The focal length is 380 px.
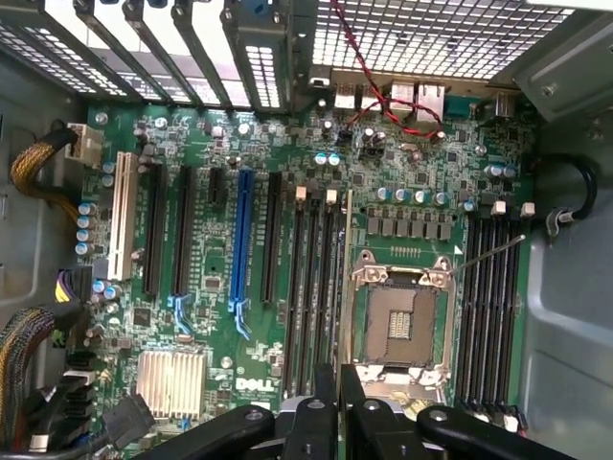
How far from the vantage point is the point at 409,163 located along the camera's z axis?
10.73 inches

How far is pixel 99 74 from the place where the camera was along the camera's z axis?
222 millimetres

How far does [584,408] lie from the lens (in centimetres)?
21.6

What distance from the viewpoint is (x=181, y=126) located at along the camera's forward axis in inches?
10.59

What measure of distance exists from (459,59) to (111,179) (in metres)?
0.234

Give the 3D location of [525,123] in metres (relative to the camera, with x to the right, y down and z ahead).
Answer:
(0.161, -0.082, 0.274)

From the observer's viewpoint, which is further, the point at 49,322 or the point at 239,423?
the point at 49,322

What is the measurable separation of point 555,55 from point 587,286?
0.134 metres

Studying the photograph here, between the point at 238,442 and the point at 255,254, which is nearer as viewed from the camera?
the point at 238,442

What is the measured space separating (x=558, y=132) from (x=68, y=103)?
0.333 m

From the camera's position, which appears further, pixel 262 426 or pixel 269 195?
pixel 269 195

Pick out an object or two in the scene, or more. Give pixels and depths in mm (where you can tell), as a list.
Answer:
- square silver CPU socket (401, 321): 272 mm
- ram (345, 278)
- green motherboard (207, 325): 269 mm

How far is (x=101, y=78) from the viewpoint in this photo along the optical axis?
0.747 feet

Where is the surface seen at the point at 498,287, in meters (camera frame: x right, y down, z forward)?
(0.139, 0.038, 0.271)

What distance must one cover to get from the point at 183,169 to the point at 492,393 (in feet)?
0.894

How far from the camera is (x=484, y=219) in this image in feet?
0.880

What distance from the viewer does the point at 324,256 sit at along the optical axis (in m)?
0.269

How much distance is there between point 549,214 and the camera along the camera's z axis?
25.9 cm
